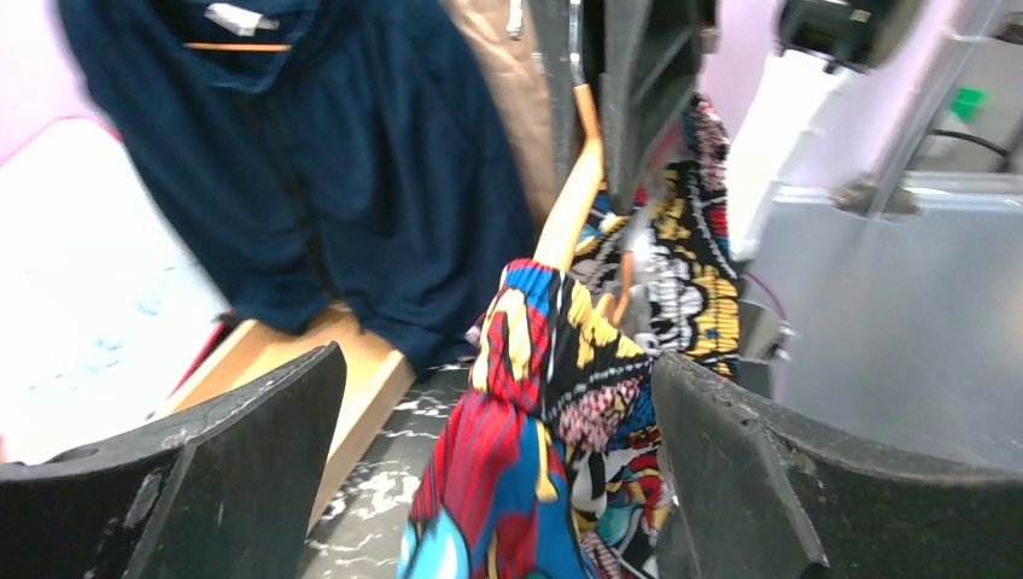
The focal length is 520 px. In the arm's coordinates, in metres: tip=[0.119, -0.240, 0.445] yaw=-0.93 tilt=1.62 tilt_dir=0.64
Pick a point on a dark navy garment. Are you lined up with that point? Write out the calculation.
Dark navy garment: pixel (321, 151)
Where the gripper would land, going straight down: (493, 356)
Gap right in the image ≈ -0.199 m
Gap up in the image ≈ 0.373 m
Image right, in the arm's axes = (cos(yaw), sin(yaw)) = (cos(-0.93), sin(-0.93)) = (0.598, -0.802)
Image up, in the arm's axes = (-sin(yaw), cos(yaw)) = (0.802, 0.598)
Move = gap right × image right + gap up × image up = -0.199 × (0.598, -0.802) + 0.373 × (0.802, 0.598) = (0.180, 0.383) m
Goal = tip + move = (0.119, -0.240) + (0.180, 0.383) = (0.299, 0.143) m
Distance to move = √(0.180² + 0.383²) = 0.423 m
Lined up (within 0.02 m)? 0.423 ≥ 0.02, so no
